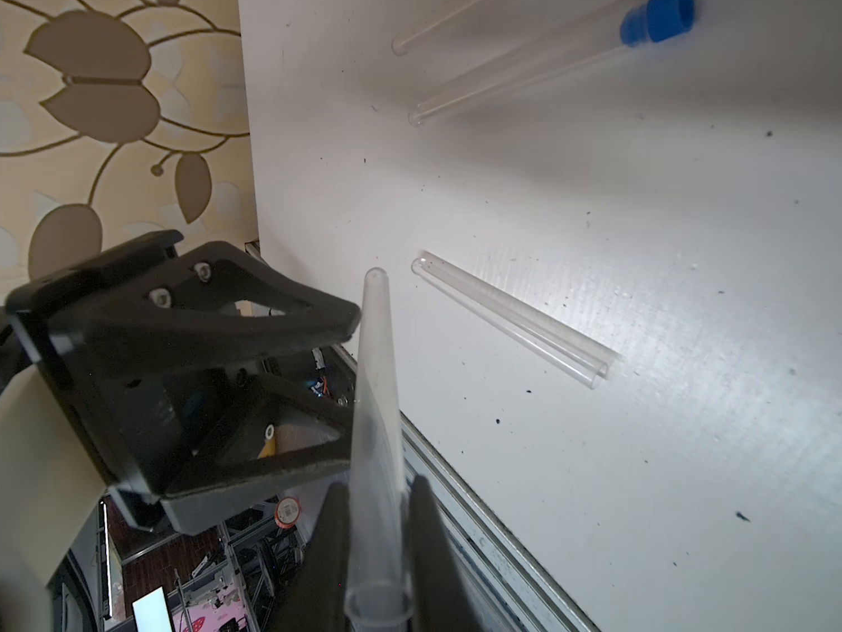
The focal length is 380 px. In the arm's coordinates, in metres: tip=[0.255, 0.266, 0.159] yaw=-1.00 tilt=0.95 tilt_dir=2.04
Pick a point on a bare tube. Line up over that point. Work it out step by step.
Bare tube: at (376, 593)
Going straight down, the gripper lands at: (379, 498)
Error right in the image ≈ 0.015 m
Error up in the image ≈ -0.005 m
Image right, in the arm's axes = (cos(yaw), sin(yaw)) = (cos(-1.00), sin(-1.00)) = (0.540, -0.841)
Image up, in the arm's axes = (-sin(yaw), cos(yaw)) = (0.841, 0.540)
Move = error right · image right + error up · image up = 0.015 · (0.540, -0.841) + (-0.005) · (0.841, 0.540) = (0.004, -0.015) m
Target = tip + move = (0.255, 0.266) + (0.004, -0.015) = (0.259, 0.251) m
Distance to move = √(0.004² + (-0.015)²) = 0.016 m
Lined up already (within 0.02 m)? 0.016 < 0.02, so yes
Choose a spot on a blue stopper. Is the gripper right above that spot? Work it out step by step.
Blue stopper: at (659, 20)
Going straight down, the gripper lands at: (379, 498)
Error right in the image ≈ -0.016 m (as if seen from straight overhead; perspective puts the point's pixel right of the landing spot)
Error up in the image ≈ 0.119 m
Image right, in the arm's axes = (cos(yaw), sin(yaw)) = (cos(-1.00), sin(-1.00)) = (0.540, -0.841)
Image up, in the arm's axes = (-sin(yaw), cos(yaw)) = (0.841, 0.540)
Move = error right · image right + error up · image up = -0.016 · (0.540, -0.841) + 0.119 · (0.841, 0.540) = (0.091, 0.078) m
Target = tip + move = (0.255, 0.266) + (0.091, 0.078) = (0.346, 0.344) m
Distance to move = √(0.091² + 0.078²) = 0.120 m
Lined up (within 0.02 m)? 0.120 ≥ 0.02, so no
